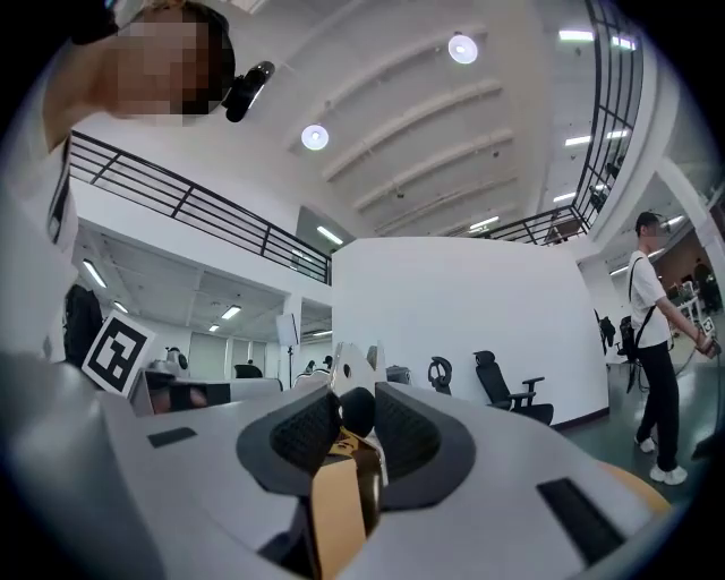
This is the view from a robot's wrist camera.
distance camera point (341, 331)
310 cm.
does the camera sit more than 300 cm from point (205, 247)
Nope.
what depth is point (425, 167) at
430 cm.
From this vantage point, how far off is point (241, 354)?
572 cm.
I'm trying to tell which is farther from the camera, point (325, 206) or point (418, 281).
Point (325, 206).
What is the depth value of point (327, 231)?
514 cm.
